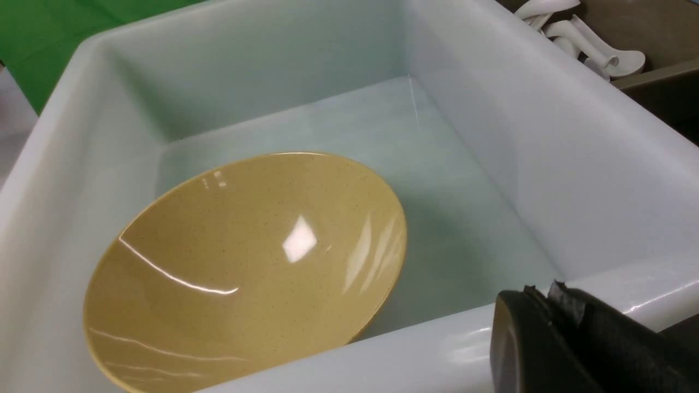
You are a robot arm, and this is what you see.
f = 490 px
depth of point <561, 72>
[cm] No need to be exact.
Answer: Approx. 32 centimetres
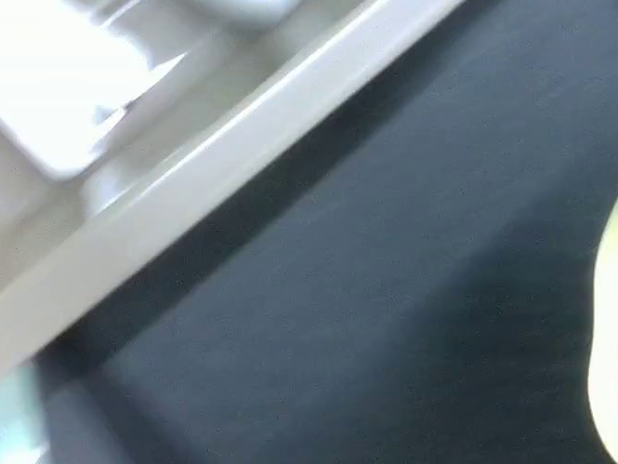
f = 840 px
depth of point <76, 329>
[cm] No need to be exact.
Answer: Approx. 29 centimetres
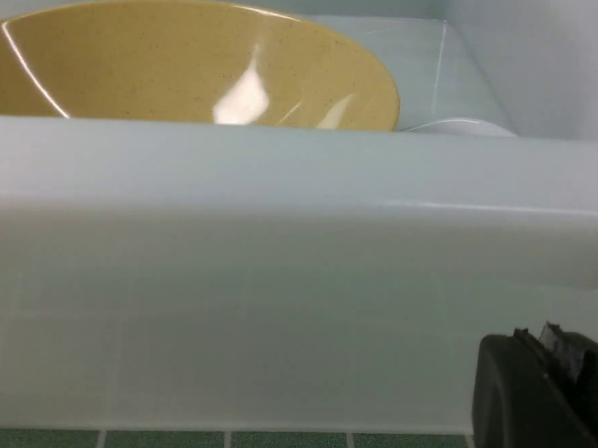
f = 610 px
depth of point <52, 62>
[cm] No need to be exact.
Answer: Approx. 32 centimetres
